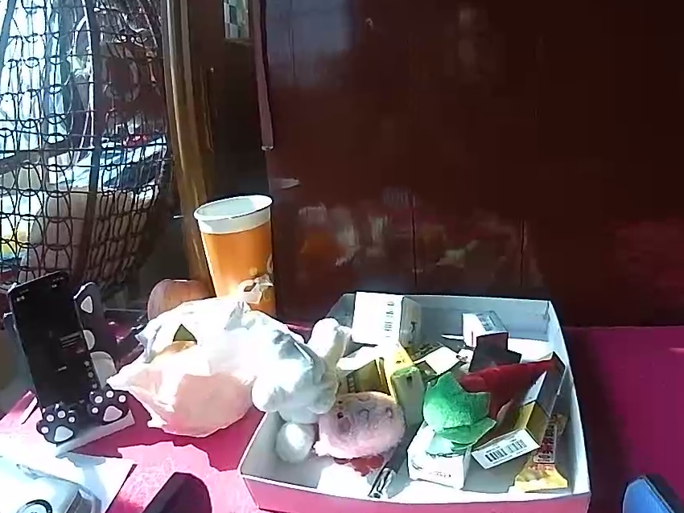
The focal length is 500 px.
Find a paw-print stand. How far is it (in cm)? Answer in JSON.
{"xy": [59, 420], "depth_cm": 38.8}
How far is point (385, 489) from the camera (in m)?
0.369
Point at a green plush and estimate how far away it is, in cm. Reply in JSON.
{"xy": [452, 404], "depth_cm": 35.2}
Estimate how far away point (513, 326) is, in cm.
57.9
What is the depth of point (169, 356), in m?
0.402
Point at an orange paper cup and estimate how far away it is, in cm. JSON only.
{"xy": [236, 252], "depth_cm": 49.6}
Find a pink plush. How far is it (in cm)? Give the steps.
Pixel: (359, 423)
Edges: (318, 426), (405, 426)
Size in pixels = 405 - 318 = 87 px
True size ~ 7.0 cm
Depth = focal length * true size / size in pixels = 500 * 7.0 / 87 = 40.2 cm
